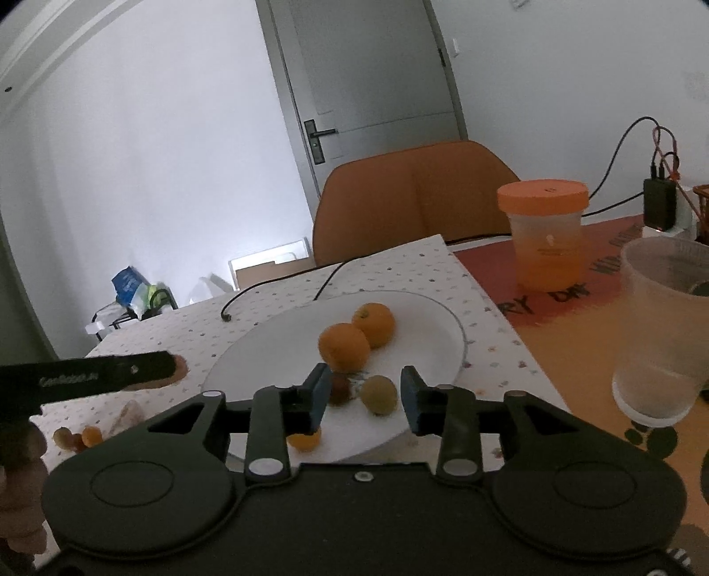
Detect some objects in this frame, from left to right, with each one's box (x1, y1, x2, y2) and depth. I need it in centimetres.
1. blue plastic bag: [112, 266, 151, 319], 157.3 cm
2. white plate: [203, 291, 466, 465], 29.5 cm
3. gray door: [270, 0, 461, 192], 137.9 cm
4. orange fruit: [287, 428, 321, 452], 18.7 cm
5. brown chair: [313, 141, 519, 265], 67.2 cm
6. orange fruit: [318, 323, 370, 374], 24.8 cm
7. brown round fruit: [329, 374, 351, 406], 23.6 cm
8. orange fruit: [351, 303, 396, 349], 27.2 cm
9. brown round fruit: [359, 375, 397, 416], 20.7 cm
10. plastic jar with orange lid: [498, 180, 589, 292], 27.2 cm
11. clear plastic cup: [508, 212, 583, 292], 28.8 cm

